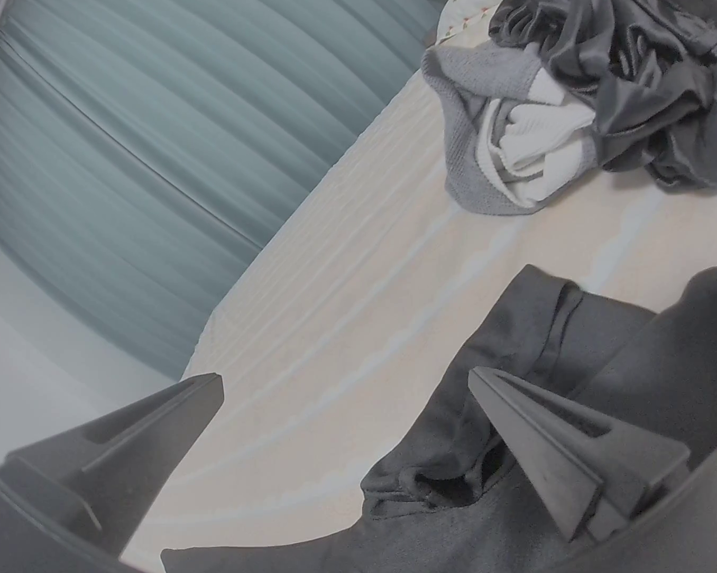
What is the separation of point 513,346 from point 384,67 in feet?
4.522

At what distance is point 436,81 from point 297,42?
1217 millimetres

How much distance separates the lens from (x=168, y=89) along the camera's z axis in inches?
36.15

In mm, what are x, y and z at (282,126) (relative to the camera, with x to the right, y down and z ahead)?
(-360, -752, 1122)

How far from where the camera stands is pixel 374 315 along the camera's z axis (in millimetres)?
263

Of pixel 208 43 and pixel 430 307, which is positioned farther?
pixel 208 43

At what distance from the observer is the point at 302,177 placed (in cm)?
128.2

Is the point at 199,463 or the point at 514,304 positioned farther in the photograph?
the point at 199,463

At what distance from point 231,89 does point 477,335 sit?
4.640ft

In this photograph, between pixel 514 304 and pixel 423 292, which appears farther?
pixel 423 292

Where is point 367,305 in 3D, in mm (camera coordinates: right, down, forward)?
(10, 20, 281)

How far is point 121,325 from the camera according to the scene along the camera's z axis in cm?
169.0

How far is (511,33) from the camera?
13.4cm

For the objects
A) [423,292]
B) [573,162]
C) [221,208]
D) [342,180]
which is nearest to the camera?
[573,162]

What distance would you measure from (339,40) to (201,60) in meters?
0.662

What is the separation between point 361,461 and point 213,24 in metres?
1.564

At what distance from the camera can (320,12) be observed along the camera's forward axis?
0.837 metres

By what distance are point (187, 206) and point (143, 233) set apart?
0.383 meters

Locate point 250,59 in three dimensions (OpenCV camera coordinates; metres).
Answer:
(-0.487, -1.014, 0.919)

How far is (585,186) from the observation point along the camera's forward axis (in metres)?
0.145

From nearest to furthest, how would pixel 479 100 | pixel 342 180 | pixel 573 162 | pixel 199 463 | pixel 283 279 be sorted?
1. pixel 573 162
2. pixel 479 100
3. pixel 199 463
4. pixel 283 279
5. pixel 342 180

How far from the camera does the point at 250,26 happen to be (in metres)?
0.825

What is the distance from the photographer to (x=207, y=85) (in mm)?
952
